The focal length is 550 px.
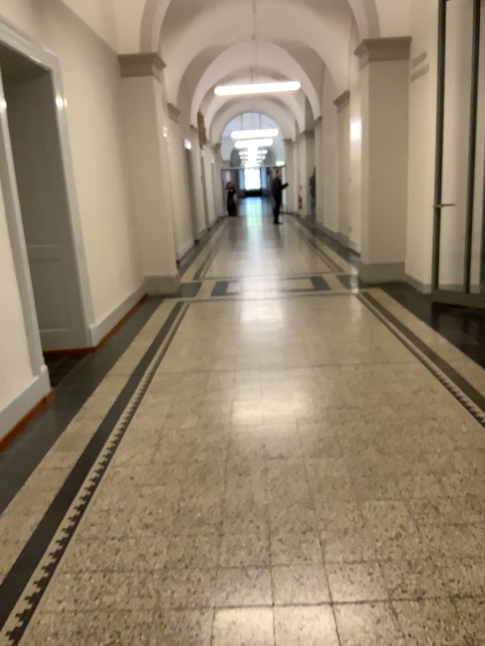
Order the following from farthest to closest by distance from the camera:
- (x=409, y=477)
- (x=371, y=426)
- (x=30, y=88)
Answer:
(x=30, y=88) → (x=371, y=426) → (x=409, y=477)

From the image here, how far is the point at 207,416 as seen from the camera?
3.39m

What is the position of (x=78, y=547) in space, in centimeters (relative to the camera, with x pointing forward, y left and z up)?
(220, 67, -91)

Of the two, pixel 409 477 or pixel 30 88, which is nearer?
pixel 409 477

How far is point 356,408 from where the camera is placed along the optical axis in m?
3.39

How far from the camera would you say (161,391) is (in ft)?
12.6

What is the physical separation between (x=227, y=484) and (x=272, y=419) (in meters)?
0.77

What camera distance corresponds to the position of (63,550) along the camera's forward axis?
2193mm

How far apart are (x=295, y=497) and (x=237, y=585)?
598 mm

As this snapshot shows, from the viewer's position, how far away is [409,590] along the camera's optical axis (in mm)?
1883

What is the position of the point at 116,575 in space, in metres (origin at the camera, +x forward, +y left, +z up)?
(2.03, 0.47, -0.94)

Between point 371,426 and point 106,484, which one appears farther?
point 371,426

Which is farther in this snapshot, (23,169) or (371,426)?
(23,169)

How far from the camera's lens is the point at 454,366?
4004mm

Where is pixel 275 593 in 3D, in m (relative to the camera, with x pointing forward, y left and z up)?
(1.90, -0.11, -0.95)

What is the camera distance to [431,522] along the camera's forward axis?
224cm

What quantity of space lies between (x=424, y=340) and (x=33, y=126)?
3.71m

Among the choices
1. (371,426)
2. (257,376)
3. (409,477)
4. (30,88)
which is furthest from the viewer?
(30,88)

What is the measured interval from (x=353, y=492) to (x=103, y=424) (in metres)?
1.61

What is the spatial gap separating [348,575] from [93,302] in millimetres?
3660

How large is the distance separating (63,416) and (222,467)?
1284 mm

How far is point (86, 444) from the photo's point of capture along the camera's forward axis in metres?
3.09

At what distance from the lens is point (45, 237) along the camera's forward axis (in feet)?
15.3
